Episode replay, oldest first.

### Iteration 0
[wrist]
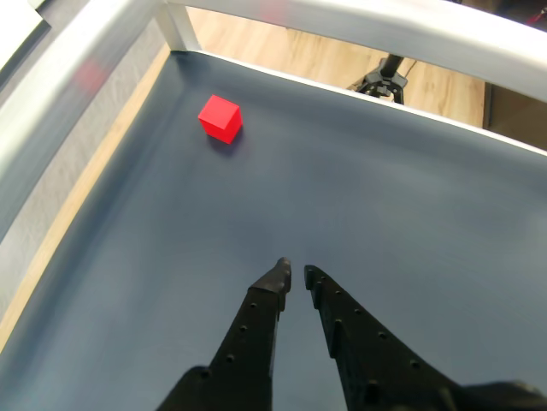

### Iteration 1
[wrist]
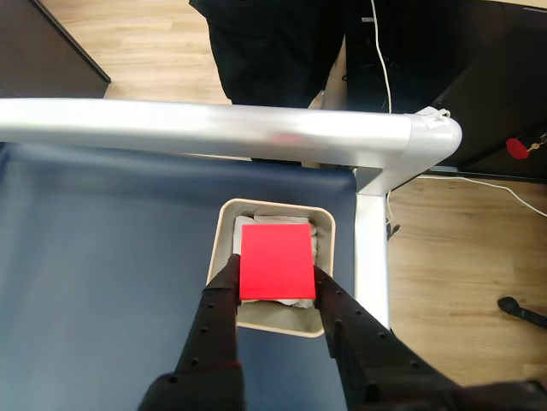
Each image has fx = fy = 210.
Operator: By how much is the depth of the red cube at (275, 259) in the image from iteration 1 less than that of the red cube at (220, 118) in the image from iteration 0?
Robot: 3.6 inches.
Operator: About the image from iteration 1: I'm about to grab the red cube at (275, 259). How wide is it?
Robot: 1.5 inches.
